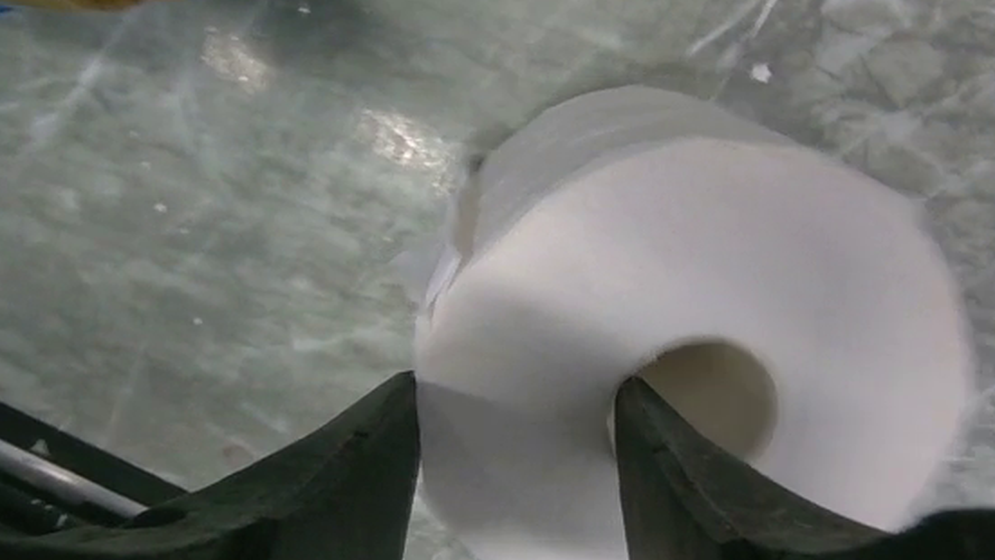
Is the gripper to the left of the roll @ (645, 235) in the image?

yes

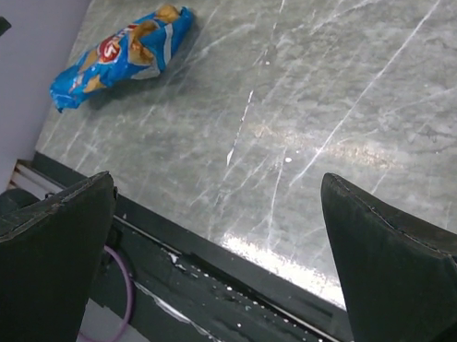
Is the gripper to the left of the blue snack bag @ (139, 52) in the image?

no

